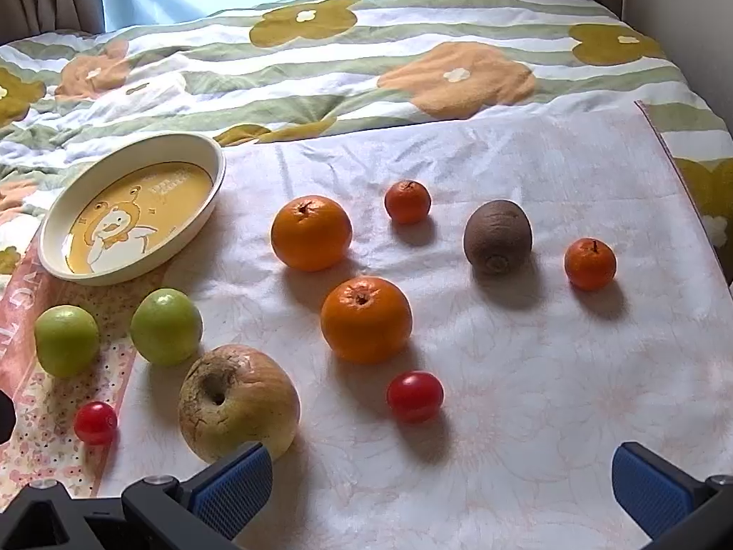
8 centimeters wide hole, the tomato at (413, 393) pass or not
Answer yes or no.

yes

